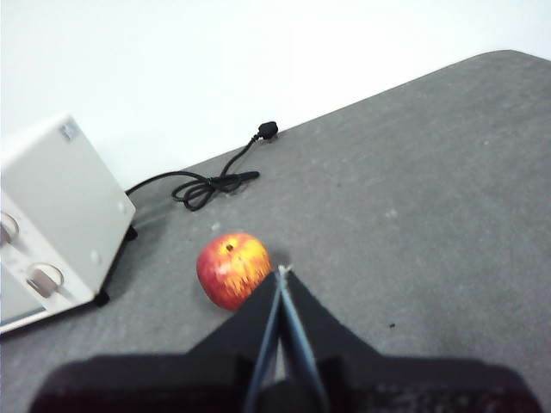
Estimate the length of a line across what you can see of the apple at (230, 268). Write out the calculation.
True size ~ 7.2 cm
Opposite edges: (206, 292), (259, 240)
Apparent size = sqrt((259 - 206)**2 + (292 - 240)**2) = 74 px
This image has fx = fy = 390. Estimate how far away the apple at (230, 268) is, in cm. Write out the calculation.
Depth = focal length * true size / apparent size = 390 * 7.2 / 74 = 37.9 cm
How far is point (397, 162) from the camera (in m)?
0.522
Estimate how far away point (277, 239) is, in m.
0.477
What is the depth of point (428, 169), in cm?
48.2
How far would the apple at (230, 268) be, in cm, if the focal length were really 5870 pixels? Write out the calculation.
Depth = focal length * true size / apparent size = 5870 * 7.2 / 74 = 571.1 cm
